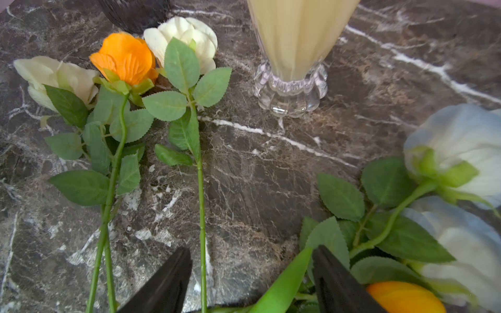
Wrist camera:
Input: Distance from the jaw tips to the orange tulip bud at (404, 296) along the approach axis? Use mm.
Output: Approx. 6 mm.
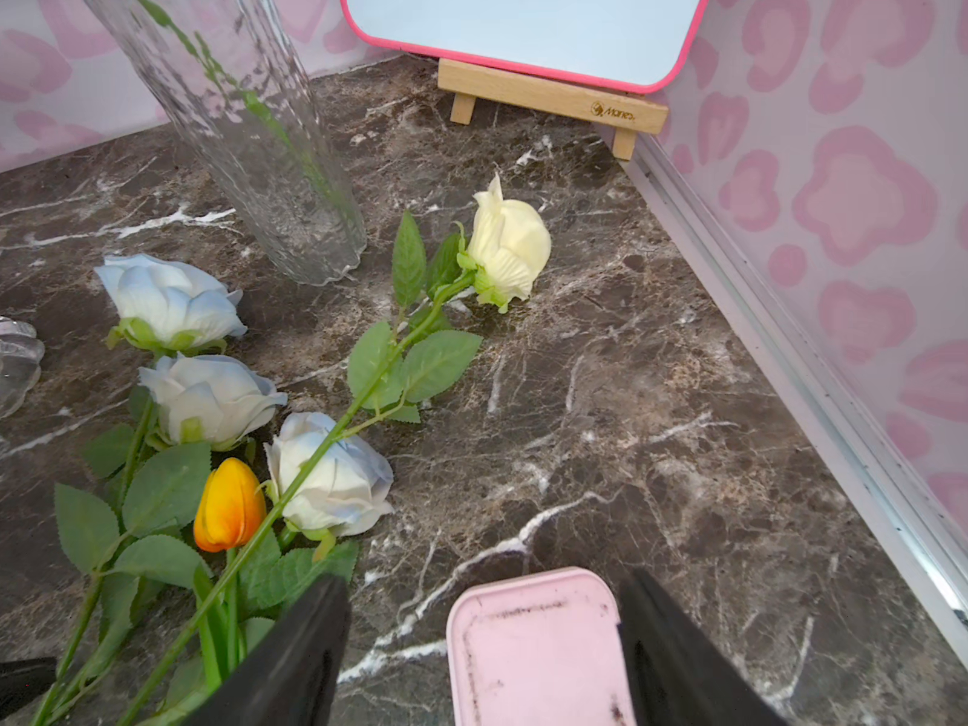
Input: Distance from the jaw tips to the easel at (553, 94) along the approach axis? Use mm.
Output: Approx. 335 mm.
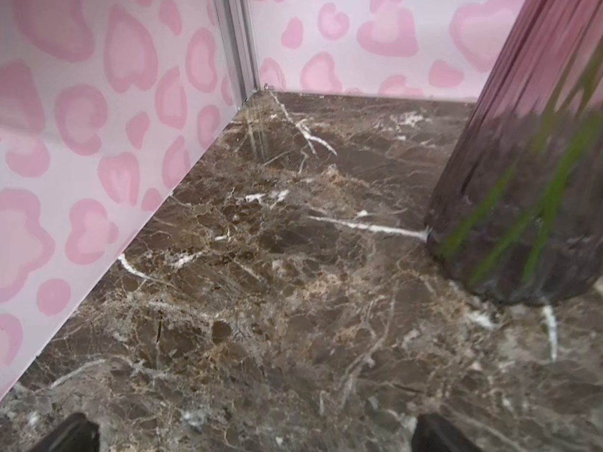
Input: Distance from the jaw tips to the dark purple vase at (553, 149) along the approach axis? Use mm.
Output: Approx. 91 mm.
